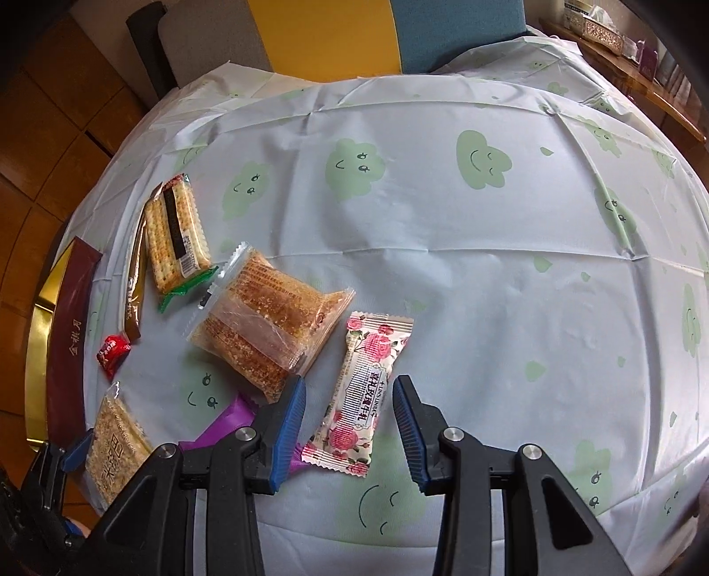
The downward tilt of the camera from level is 65°.
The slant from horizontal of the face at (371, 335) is 28°.
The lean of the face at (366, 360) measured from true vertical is 82°.
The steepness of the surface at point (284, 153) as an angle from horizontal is 0°.
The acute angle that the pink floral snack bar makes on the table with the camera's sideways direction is 73°.
